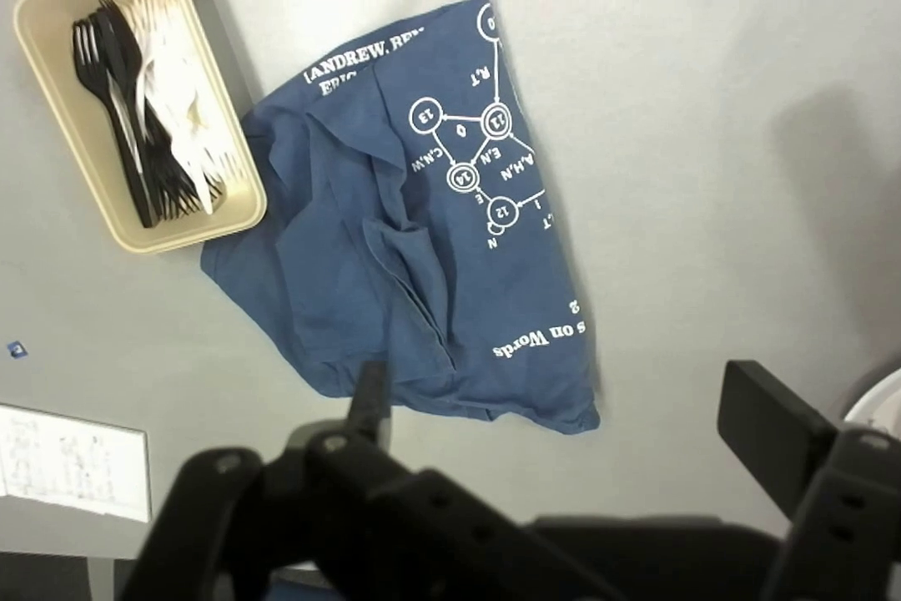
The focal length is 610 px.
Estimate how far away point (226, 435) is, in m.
0.69
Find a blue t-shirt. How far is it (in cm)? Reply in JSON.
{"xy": [416, 242], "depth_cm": 54.2}
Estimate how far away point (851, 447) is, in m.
0.11
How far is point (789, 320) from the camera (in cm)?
54.8
